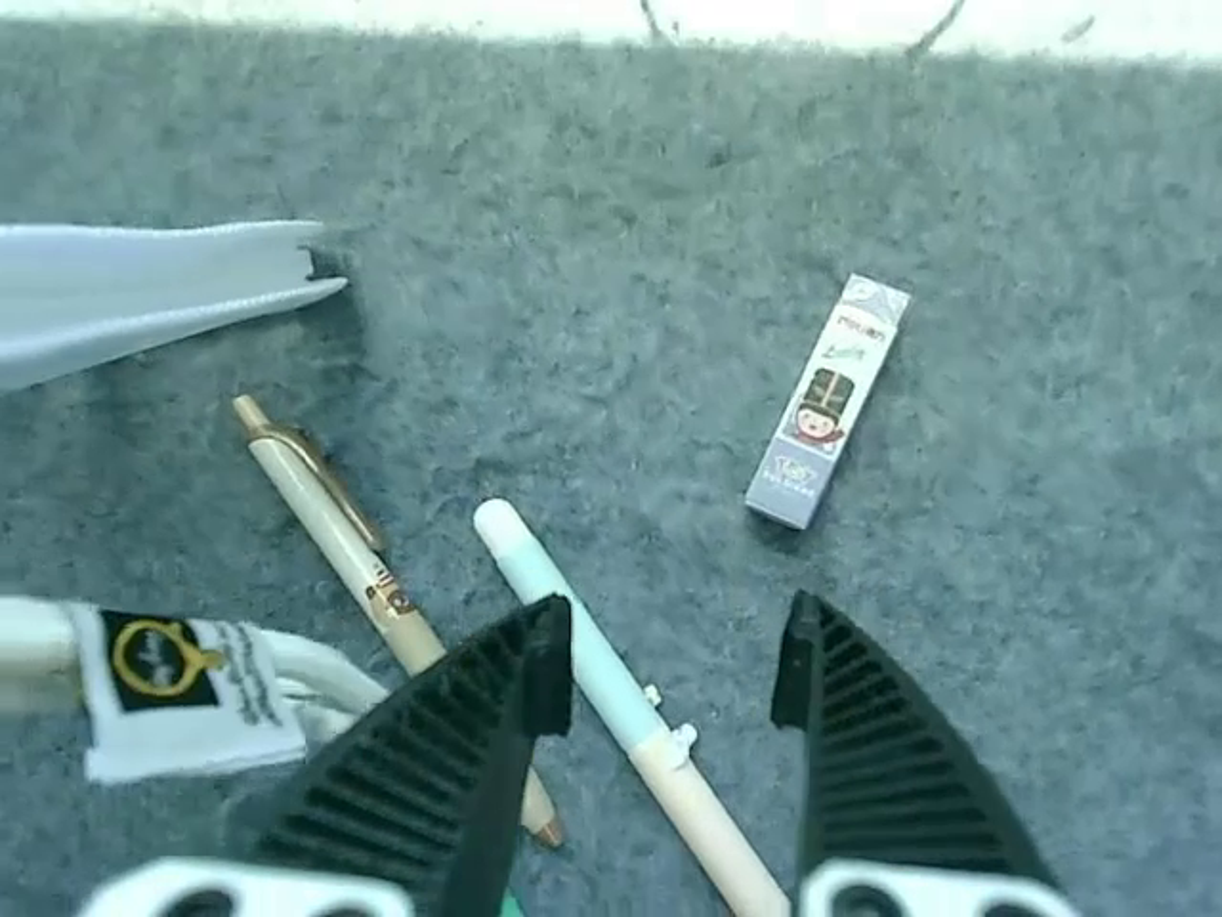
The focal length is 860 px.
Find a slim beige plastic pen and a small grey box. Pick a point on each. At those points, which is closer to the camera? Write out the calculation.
Slim beige plastic pen: pixel (329, 514), depth ≈ 22.7 cm
Small grey box: pixel (823, 411), depth ≈ 20.1 cm
Comparison: 20.1 < 22.7
Closer to the camera: small grey box
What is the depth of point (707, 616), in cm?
21.5
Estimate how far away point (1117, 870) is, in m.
0.195
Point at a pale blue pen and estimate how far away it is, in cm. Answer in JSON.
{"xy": [526, 566], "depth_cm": 21.5}
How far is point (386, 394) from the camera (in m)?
0.237
